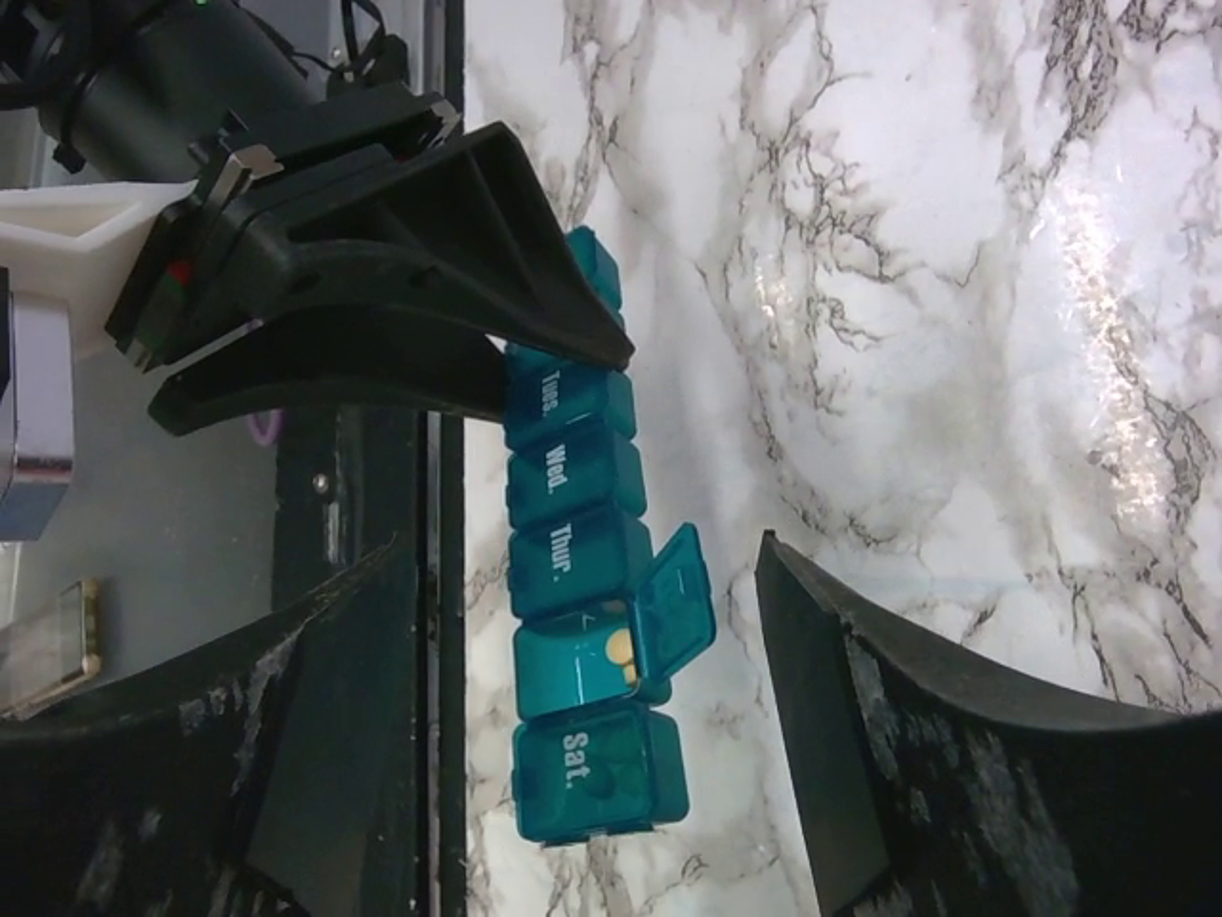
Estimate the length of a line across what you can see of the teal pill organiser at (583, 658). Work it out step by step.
Real span ≈ 6.0 cm
Opposite edges: (518, 711), (711, 590)
Apparent span = √((711 - 518)² + (711 - 590)²) = 228 px
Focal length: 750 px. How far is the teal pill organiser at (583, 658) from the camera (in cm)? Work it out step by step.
Distance from the camera = focal length · real span / apparent span = 750 · 6.0 / 228 = 19.7 cm
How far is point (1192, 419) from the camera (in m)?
0.236
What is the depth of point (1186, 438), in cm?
23.6
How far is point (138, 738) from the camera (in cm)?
6.4
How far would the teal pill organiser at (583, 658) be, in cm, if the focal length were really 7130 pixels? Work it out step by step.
Distance from the camera = focal length · real span / apparent span = 7130 · 6.0 / 228 = 187.6 cm
